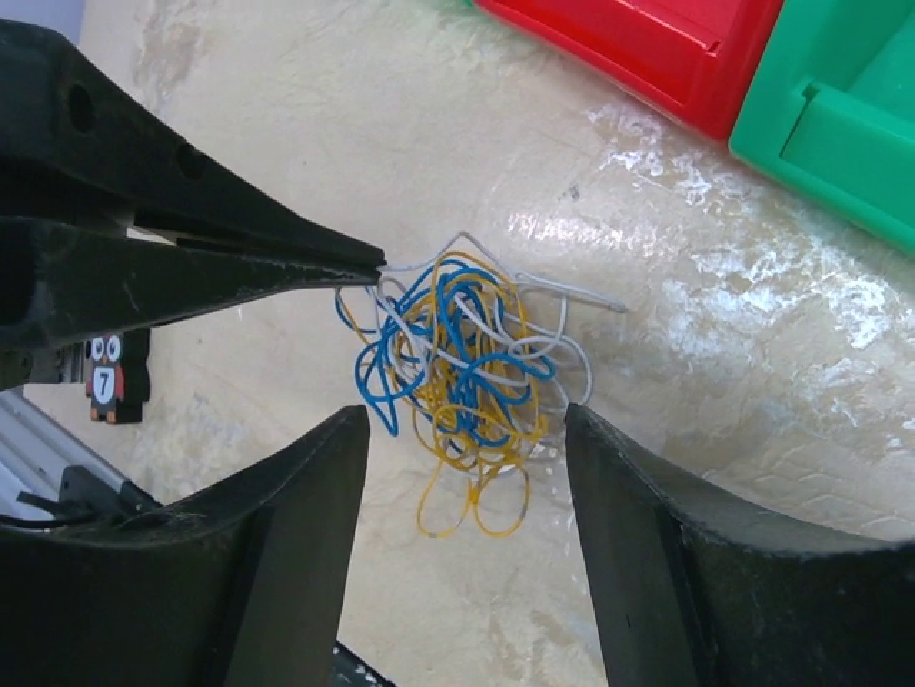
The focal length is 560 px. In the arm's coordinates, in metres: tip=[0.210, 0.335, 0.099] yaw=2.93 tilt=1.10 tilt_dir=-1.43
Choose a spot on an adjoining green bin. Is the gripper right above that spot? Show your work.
Adjoining green bin: at (827, 115)
Where the gripper would land: (588, 418)
Offset right in the picture ≈ 0.086 m
Offset up in the picture ≈ 0.076 m
Picture right, in the arm's axes = (cos(yaw), sin(yaw)) = (cos(2.93), sin(2.93)) = (-0.978, 0.210)
Picture up, in the arm's axes = (-sin(yaw), cos(yaw)) = (-0.210, -0.978)
Move = offset right * picture right + offset up * picture up = 0.086 * (-0.978, 0.210) + 0.076 * (-0.210, -0.978) = (-0.100, -0.056) m
Goal = tip + move = (0.210, 0.335) + (-0.100, -0.056) = (0.110, 0.279) m
Distance to move = sqrt((-0.100)^2 + (-0.056)^2) = 0.115 m
Lined up (within 0.02 m)? 0.115 >= 0.02, so no
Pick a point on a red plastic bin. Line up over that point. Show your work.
Red plastic bin: at (688, 56)
Where the gripper would land: (588, 418)
Offset right in the picture ≈ 0.053 m
Offset up in the picture ≈ 0.105 m
Picture right, in the arm's axes = (cos(yaw), sin(yaw)) = (cos(2.93), sin(2.93)) = (-0.978, 0.210)
Picture up, in the arm's axes = (-sin(yaw), cos(yaw)) = (-0.210, -0.978)
Move = offset right * picture right + offset up * picture up = 0.053 * (-0.978, 0.210) + 0.105 * (-0.210, -0.978) = (-0.074, -0.092) m
Goal = tip + move = (0.210, 0.335) + (-0.074, -0.092) = (0.136, 0.243) m
Distance to move = sqrt((-0.074)^2 + (-0.092)^2) = 0.118 m
Already lined up (within 0.02 m)? 0.118 >= 0.02, so no
